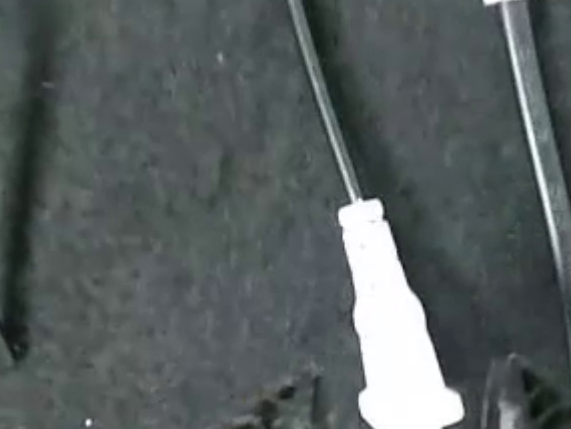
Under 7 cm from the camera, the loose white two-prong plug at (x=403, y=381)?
no
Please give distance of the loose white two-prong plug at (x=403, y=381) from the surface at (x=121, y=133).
7 cm
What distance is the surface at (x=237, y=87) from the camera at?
That's 16 cm.
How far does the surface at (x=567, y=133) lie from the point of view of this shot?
Approximately 15 cm.
